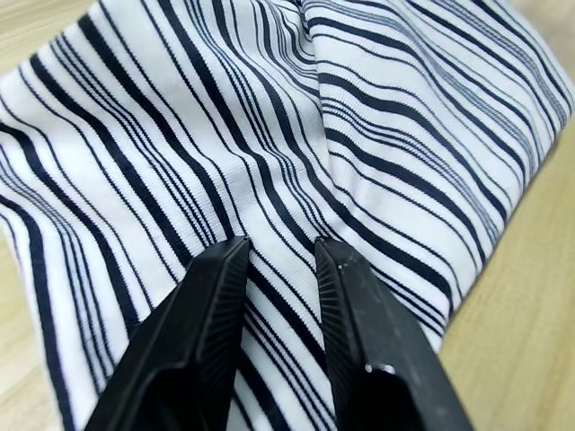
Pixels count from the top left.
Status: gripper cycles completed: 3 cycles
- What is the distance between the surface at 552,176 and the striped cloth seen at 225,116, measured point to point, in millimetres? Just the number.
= 168
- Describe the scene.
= A white fabric with dark stripes lies loosely on a light, wood-toned surface, with a fold across its upper part. Two black gripper fingers reach in from the bottom of the view, over the fabric.
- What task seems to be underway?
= Handling or folding a cloth
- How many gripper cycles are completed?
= The gripper has completed 3 cycles.
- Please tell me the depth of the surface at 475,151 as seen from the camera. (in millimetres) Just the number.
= 119
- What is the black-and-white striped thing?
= A piece of fabric
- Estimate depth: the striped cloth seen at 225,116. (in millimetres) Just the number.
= 108
